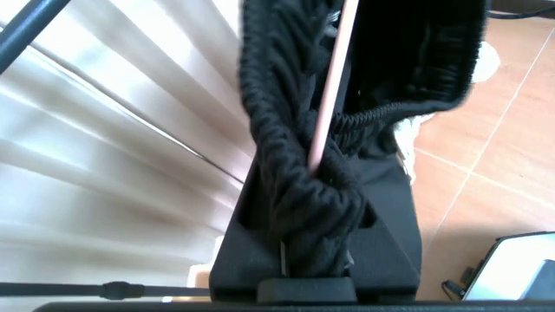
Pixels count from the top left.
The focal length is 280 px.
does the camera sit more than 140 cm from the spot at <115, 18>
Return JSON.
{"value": false}
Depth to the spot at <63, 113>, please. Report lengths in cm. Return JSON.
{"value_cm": 71.7}
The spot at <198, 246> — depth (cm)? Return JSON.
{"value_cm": 138.4}
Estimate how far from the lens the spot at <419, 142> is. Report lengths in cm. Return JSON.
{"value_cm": 127.1}
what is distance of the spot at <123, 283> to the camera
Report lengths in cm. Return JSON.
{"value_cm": 56.6}
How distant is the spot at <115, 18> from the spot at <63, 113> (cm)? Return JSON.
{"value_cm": 28.3}
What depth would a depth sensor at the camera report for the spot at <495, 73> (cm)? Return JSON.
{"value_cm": 126.9}
